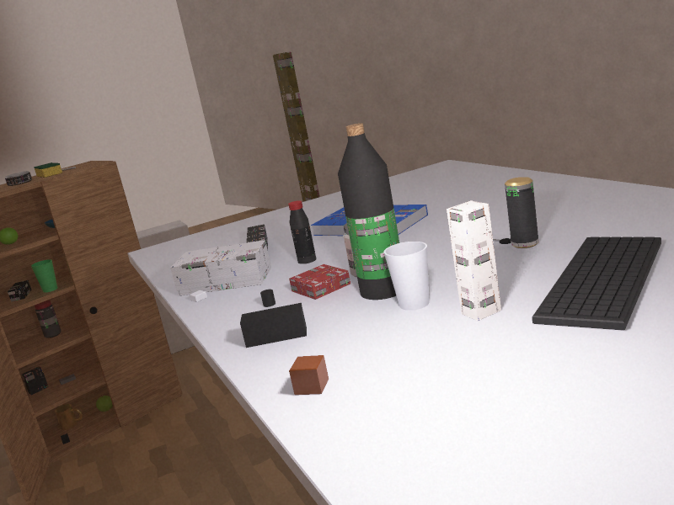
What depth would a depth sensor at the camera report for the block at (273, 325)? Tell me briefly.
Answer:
Maybe 111.2 cm.
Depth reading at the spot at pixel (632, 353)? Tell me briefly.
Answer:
About 87.7 cm.
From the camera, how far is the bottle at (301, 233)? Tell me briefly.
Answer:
The camera is 147.2 cm from the bottle at (301, 233).
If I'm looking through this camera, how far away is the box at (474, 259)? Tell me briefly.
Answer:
102.9 cm or so.
